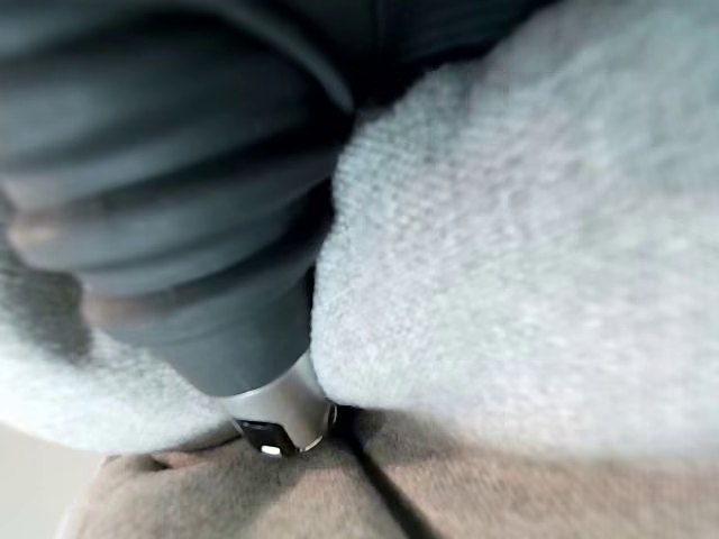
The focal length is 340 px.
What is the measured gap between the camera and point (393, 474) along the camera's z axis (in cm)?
7.1

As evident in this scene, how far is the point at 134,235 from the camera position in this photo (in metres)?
0.041

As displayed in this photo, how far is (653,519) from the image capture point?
0.037 metres

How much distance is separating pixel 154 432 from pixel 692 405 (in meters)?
0.093

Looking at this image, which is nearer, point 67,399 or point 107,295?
point 107,295

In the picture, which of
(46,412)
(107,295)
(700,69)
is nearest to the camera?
(700,69)

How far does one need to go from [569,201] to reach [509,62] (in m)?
0.018

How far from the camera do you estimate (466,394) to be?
0.054 meters

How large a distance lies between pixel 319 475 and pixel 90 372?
5.2 cm

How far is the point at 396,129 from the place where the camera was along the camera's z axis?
0.048 m

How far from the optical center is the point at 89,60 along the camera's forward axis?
1.22 inches

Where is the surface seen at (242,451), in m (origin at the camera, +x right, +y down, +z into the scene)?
(-0.027, 0.042, 0.085)

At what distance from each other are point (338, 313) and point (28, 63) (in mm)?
48

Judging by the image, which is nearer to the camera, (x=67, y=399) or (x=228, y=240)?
(x=228, y=240)

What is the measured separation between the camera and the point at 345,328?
0.200ft

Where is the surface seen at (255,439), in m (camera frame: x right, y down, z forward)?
(-0.021, 0.034, 0.074)

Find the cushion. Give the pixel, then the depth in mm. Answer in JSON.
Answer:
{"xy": [540, 224], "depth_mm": 39}

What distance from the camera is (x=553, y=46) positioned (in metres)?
0.035
